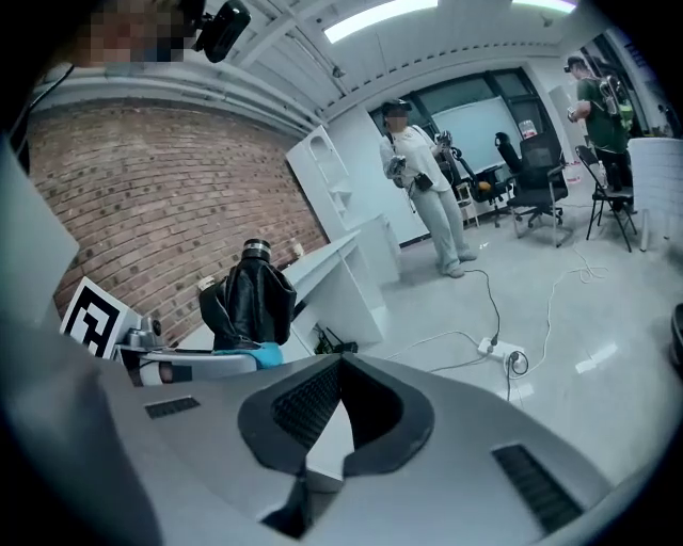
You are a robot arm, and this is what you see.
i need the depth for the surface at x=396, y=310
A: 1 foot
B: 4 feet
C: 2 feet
B
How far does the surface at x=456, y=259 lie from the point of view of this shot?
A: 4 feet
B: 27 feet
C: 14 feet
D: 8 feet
A
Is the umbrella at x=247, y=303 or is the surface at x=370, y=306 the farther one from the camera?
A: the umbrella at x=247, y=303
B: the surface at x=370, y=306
B
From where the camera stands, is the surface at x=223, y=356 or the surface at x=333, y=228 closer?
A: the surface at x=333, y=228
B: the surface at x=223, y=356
B
